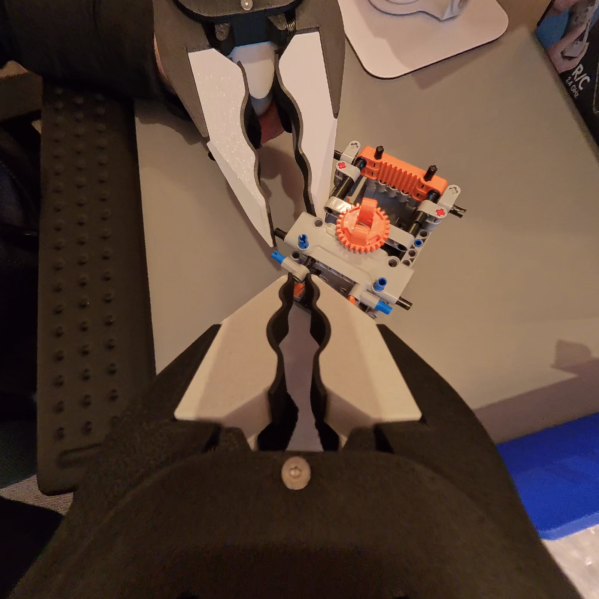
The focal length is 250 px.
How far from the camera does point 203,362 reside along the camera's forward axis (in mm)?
78

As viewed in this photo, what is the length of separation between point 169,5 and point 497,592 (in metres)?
0.225

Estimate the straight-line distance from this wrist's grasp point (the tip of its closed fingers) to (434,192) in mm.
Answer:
93

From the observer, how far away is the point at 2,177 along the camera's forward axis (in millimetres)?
246

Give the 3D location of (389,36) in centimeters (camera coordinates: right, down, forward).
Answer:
(10.4, -30.3, 29.0)

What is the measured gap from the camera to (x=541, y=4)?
286 mm

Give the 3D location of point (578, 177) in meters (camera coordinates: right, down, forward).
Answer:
(0.266, -0.117, 0.240)

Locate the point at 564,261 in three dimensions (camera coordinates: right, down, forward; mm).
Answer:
(237, -34, 224)

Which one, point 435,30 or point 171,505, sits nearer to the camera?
point 171,505

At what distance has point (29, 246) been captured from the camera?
0.258 meters

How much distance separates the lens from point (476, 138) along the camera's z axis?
0.257 metres

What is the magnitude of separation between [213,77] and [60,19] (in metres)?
0.221

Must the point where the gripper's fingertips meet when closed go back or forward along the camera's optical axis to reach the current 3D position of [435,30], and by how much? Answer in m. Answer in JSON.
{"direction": "forward", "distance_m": 0.134}

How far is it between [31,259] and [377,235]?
34.2cm

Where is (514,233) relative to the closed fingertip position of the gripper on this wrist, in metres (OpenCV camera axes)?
(0.199, -0.046, 0.081)

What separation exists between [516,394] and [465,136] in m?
0.251

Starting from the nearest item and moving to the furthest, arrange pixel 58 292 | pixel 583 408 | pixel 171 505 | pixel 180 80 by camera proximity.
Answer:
pixel 171 505 < pixel 180 80 < pixel 583 408 < pixel 58 292

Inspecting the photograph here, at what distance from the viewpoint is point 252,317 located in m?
0.097

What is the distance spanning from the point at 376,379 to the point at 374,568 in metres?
0.041

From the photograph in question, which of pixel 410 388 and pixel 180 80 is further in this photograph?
pixel 180 80

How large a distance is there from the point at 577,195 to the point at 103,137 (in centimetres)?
48.2

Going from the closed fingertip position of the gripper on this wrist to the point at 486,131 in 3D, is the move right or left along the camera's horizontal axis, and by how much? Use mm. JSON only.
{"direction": "right", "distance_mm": 192}

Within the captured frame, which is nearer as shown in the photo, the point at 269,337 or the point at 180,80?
the point at 269,337

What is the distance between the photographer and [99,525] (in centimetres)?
4.2

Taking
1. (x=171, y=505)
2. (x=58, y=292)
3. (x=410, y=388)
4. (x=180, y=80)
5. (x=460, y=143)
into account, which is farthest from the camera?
(x=460, y=143)

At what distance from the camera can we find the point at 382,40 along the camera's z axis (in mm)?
290

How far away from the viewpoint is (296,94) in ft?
0.444
